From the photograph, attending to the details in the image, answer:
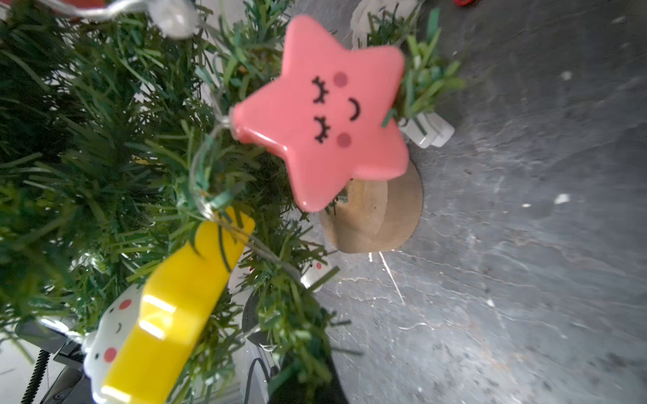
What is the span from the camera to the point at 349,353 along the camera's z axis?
286 mm

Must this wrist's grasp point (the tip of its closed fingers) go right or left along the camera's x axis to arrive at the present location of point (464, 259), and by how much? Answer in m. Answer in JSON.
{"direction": "right", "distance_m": 0.121}

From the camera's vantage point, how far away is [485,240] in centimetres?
16.7

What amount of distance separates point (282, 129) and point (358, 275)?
0.787ft

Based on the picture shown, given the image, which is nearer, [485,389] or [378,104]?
[378,104]

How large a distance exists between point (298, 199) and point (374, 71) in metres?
0.053

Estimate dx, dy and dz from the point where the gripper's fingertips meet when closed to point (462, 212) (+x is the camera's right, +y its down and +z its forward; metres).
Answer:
(0.121, -0.043, 0.086)

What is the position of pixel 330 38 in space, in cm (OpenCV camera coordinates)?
(0.7, -5.6, 8.2)

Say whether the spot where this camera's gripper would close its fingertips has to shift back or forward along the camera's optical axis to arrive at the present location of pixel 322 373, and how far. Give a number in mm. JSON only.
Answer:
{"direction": "back", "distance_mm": 30}

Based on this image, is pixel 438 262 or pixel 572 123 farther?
pixel 438 262

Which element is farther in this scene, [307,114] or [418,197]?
[418,197]

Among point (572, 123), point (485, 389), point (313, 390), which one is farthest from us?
point (485, 389)

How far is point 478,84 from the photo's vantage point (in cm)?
17.4

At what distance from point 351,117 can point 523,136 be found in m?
0.143

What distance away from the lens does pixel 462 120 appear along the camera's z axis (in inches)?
7.22

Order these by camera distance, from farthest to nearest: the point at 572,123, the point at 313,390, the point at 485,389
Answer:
1. the point at 485,389
2. the point at 572,123
3. the point at 313,390

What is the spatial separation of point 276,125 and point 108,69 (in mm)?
118

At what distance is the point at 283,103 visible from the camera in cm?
8.2

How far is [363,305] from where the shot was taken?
27.5 centimetres

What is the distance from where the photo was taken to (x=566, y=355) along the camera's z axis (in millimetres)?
132

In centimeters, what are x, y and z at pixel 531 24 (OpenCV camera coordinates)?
(14.5, -10.9, 14.8)

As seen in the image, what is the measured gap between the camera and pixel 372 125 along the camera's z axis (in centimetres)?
8.6

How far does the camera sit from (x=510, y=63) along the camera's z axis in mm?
158

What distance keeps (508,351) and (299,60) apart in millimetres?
212

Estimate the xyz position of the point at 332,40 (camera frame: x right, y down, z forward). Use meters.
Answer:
(0.008, -0.055, 0.082)

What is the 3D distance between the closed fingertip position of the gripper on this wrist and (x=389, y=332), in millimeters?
185
